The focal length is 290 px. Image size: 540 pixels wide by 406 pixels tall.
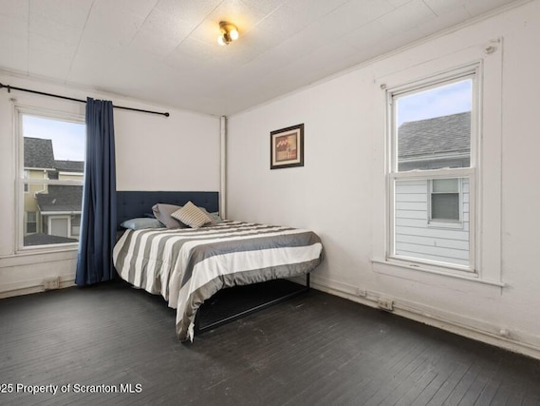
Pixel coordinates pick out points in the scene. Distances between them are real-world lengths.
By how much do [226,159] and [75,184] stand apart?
2181 millimetres

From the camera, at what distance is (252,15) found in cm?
220

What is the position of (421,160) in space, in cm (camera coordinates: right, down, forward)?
(142, -40, 263)

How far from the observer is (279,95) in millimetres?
3954

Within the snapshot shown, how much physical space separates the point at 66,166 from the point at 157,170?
3.51ft

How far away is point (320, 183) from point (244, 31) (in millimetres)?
1783

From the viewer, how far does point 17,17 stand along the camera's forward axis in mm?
2301

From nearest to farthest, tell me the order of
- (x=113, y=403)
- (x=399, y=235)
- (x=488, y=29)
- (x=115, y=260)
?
(x=113, y=403) < (x=488, y=29) < (x=399, y=235) < (x=115, y=260)

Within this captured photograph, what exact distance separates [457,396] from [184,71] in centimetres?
363

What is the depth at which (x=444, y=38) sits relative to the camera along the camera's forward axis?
237 centimetres

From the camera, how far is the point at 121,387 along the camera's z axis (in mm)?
1711

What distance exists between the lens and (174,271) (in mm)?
2414

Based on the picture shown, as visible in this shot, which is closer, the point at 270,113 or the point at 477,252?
the point at 477,252

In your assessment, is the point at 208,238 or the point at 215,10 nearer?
the point at 215,10

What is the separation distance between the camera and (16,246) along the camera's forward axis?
335cm

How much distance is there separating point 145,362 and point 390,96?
306 centimetres

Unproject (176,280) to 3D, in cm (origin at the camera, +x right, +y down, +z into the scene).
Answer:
(-75, 63, 237)

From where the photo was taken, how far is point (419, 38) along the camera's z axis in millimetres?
2484

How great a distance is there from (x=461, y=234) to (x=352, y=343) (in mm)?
1311

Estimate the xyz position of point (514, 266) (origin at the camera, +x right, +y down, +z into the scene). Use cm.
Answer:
(178, 46, 201)

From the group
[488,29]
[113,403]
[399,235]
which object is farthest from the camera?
[399,235]

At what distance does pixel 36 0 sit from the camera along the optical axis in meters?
2.09

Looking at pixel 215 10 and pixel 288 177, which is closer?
pixel 215 10
